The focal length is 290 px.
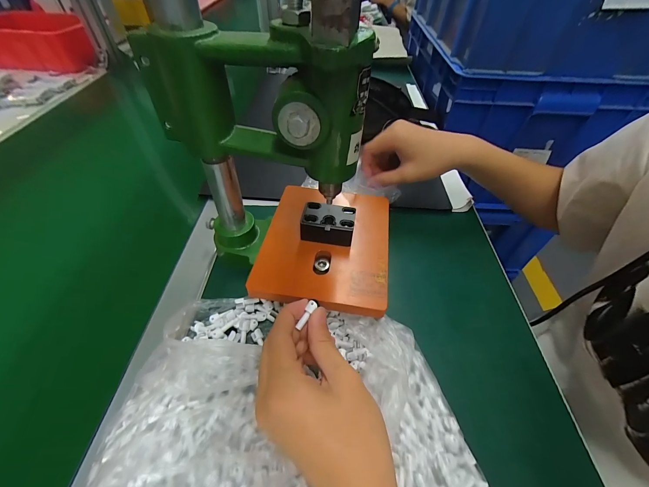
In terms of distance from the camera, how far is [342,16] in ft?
0.459

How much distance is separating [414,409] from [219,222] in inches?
10.25

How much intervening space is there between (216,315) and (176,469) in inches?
4.82

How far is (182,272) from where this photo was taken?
0.334 metres

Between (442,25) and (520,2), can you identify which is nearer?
(520,2)

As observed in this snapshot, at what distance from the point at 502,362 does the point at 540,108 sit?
49.1 centimetres

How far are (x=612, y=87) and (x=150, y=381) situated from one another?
2.595 ft

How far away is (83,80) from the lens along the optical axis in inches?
27.02

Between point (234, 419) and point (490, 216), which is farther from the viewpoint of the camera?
point (490, 216)

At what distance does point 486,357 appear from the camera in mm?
283

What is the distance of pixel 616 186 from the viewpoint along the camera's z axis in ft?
0.845

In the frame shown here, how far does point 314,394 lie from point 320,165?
158 millimetres

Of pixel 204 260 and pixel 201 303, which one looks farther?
pixel 204 260

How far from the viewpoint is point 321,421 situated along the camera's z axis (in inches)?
6.33

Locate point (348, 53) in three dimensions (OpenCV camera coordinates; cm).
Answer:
(1.3, -10.2, 15.3)

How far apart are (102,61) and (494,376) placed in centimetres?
104.8

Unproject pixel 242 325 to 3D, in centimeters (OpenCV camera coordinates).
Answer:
(-7.8, 7.8, 27.0)

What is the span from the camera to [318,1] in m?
0.137

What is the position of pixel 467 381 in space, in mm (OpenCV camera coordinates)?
(137, 132, 274)

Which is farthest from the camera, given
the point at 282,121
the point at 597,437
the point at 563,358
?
the point at 563,358

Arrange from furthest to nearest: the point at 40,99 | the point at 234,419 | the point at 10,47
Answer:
the point at 10,47, the point at 40,99, the point at 234,419

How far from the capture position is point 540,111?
1.722 feet

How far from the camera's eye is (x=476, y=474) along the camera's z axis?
206 millimetres
